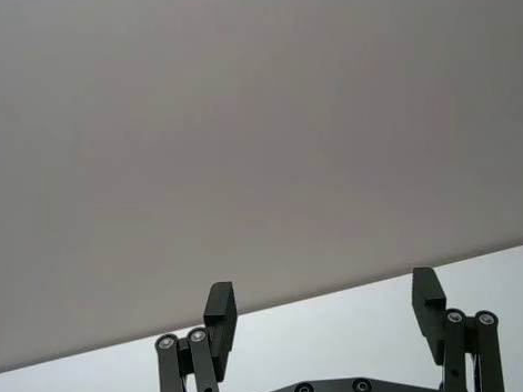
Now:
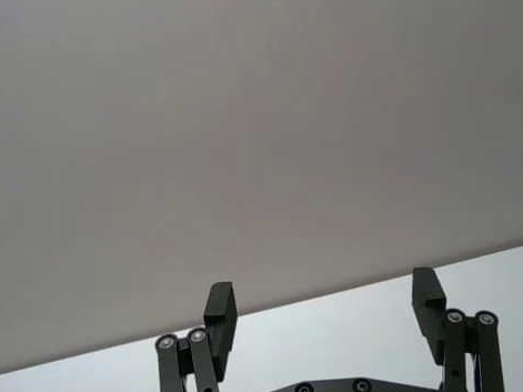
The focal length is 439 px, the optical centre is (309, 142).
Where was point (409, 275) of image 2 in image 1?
[409, 275]
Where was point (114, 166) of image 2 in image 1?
[116, 165]
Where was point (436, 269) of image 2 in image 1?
[436, 268]
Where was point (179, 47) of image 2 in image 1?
[180, 47]
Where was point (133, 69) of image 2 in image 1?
[135, 69]
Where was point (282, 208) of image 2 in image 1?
[283, 207]
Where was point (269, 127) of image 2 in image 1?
[270, 126]
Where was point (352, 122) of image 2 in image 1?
[353, 122]
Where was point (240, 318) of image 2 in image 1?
[241, 317]
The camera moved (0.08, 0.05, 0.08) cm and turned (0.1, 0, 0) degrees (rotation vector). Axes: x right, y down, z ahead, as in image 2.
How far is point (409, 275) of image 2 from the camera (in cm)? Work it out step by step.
Match in image 1: (409, 275)
Lens distortion: small
Without the rotation = (409, 275) rotated by (-0.1, 0, 0) degrees = (409, 276)
Shift in y = 276 - 275 = 1 px, too small to triangulate
Depth ≈ 55.5 cm
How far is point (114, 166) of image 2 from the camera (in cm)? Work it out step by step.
Match in image 1: (116, 165)
Lens distortion: small
Without the rotation = (116, 165) rotated by (-0.1, 0, 0) degrees = (116, 166)
Shift in x = 116 - 114 = 2 px, too small to triangulate
Depth ≈ 44.5 cm
